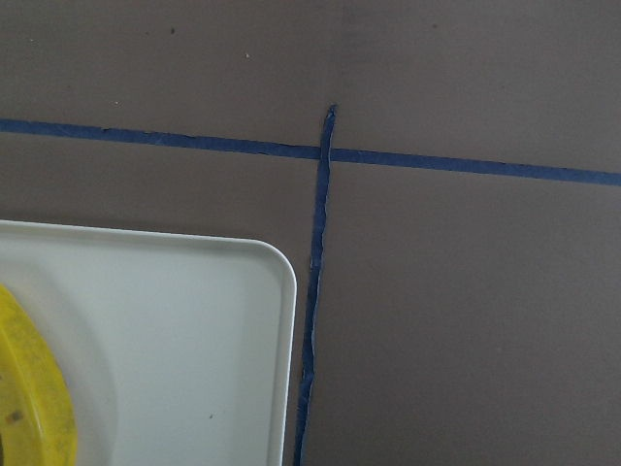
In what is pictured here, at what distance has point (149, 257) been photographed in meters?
0.33

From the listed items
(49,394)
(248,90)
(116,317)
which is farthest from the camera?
(248,90)

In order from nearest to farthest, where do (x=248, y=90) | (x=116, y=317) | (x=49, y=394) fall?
(x=49, y=394) → (x=116, y=317) → (x=248, y=90)

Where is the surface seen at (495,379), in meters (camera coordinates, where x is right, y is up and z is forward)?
(0.136, -0.106, 0.333)

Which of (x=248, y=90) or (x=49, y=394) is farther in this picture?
(x=248, y=90)

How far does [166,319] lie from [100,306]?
0.05 m

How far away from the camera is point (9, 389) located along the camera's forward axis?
0.29m

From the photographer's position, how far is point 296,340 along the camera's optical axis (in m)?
0.33

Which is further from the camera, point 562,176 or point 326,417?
point 562,176

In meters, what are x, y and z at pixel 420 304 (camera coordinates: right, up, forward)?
(0.082, -0.051, 0.336)

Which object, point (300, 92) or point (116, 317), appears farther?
point (300, 92)

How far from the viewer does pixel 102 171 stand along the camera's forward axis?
335mm

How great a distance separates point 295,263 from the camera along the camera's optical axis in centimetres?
33.4

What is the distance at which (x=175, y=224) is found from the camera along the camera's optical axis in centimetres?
33.3

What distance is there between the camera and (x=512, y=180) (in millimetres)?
348

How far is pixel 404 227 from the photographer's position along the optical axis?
0.34 metres

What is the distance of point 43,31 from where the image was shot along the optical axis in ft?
1.13

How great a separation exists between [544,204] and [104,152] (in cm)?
33.6

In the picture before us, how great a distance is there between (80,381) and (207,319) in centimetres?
9.9

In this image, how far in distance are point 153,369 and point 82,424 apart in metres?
0.06

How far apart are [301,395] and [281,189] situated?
0.496 feet

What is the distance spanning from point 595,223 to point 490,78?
0.14 m

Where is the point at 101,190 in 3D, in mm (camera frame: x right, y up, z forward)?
(-155, 33, 334)
